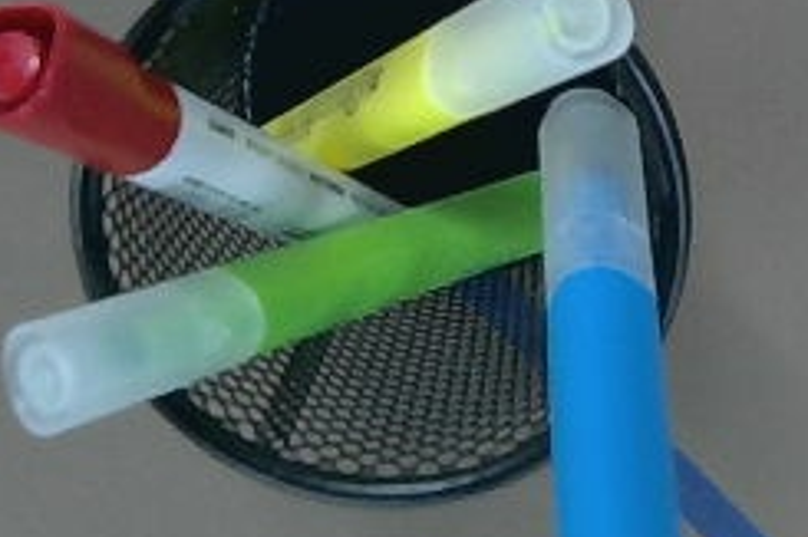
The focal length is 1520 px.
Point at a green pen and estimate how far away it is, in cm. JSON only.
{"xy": [107, 357], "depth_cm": 20.8}
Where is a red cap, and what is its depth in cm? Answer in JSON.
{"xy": [47, 80], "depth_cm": 18.5}
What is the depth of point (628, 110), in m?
0.240
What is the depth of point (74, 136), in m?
0.193
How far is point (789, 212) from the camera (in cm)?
31.9
